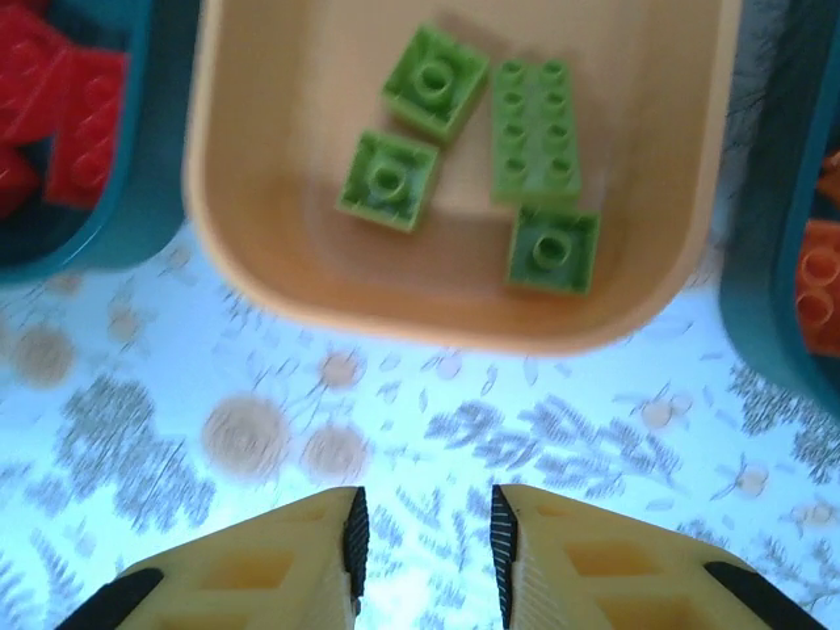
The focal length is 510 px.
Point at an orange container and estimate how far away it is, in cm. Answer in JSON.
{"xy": [290, 71], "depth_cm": 21.1}
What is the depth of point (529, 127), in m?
0.193
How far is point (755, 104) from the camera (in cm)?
21.0
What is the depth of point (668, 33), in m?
0.182
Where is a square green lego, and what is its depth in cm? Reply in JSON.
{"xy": [436, 82], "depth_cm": 20.2}
